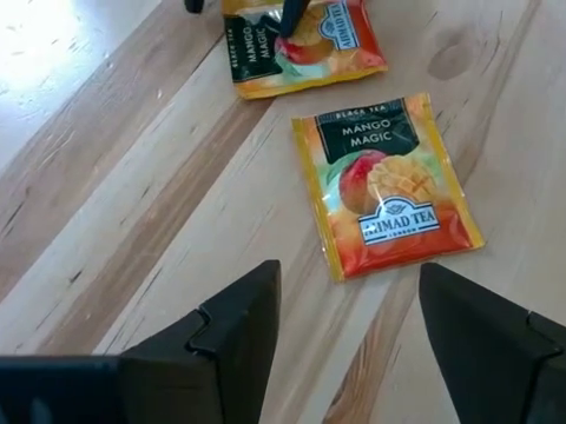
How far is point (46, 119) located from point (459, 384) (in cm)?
20.3

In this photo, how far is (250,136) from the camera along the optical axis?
0.179 m

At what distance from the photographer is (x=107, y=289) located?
0.158 metres

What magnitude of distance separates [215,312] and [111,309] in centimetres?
10.0

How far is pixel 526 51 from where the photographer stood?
18.6 centimetres

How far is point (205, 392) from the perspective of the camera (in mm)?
53

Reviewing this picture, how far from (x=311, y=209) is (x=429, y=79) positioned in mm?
91

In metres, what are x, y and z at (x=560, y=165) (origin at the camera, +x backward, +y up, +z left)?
(-0.161, 0.021, -0.127)

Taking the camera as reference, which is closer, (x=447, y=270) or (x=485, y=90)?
(x=447, y=270)

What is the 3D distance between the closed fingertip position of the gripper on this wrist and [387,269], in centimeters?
4.8

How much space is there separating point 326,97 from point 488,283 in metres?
0.112

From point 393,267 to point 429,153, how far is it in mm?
56

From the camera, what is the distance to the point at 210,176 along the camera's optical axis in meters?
0.173

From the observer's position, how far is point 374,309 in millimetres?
146

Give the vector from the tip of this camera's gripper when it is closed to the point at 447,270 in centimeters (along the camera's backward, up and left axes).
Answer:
(1.2, 0.5, -2.1)

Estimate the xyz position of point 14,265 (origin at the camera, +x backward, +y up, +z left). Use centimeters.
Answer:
(-16.5, -2.2, 10.7)

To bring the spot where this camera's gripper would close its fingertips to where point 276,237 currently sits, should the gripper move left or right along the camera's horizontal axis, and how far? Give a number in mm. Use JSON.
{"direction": "left", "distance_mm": 24}

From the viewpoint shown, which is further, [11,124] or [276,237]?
[11,124]

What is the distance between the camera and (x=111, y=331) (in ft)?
0.498

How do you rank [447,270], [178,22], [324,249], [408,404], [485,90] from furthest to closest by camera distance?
1. [178,22]
2. [485,90]
3. [324,249]
4. [408,404]
5. [447,270]

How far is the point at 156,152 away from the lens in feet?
0.590

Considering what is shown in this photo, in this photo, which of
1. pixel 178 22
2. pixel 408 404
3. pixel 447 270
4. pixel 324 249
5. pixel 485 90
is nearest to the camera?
pixel 447 270

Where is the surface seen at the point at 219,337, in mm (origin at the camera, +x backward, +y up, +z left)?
(-63, -20, 10)

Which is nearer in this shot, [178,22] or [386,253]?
[386,253]

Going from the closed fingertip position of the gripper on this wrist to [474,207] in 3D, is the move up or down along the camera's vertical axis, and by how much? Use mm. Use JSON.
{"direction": "up", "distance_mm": 22}

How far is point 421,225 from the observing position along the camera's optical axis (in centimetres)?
15.3

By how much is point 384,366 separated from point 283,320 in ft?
0.137
